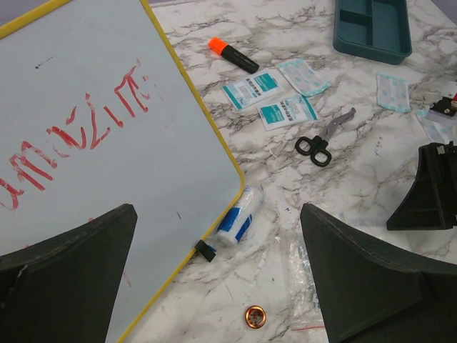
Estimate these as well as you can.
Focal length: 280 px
Must the jaws be moved left so they line up with the scissors? True or false? Answer: False
Must the jaws be moved left so they line up with the whiteboard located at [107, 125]? True or false? Answer: True
How far forward, along the gripper's axis, is the whiteboard from the tips of the jaws (cm)? Answer in a sentence. Answer: The whiteboard is 11.2 centimetres ahead.
